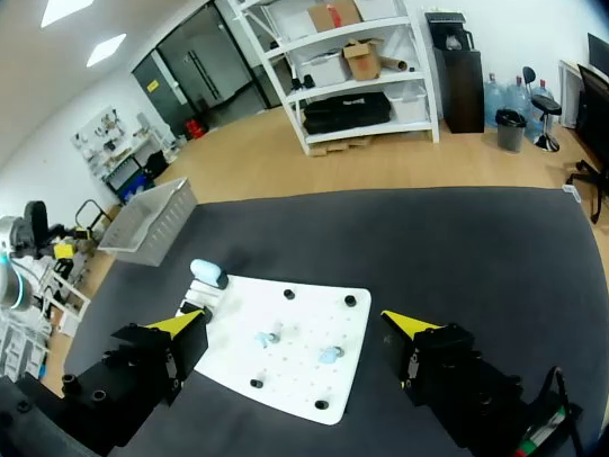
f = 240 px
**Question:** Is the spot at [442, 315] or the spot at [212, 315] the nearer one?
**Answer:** spot at [442, 315]

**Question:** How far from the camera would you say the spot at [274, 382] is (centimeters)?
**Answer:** 23

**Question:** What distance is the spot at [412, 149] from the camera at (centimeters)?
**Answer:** 163

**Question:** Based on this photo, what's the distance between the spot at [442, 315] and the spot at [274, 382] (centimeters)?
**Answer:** 20

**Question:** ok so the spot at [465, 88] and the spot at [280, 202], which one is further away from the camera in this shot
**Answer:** spot at [465, 88]

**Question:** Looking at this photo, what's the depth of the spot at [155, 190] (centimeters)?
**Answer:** 62

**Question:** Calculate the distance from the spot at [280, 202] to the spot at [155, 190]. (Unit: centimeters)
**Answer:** 45

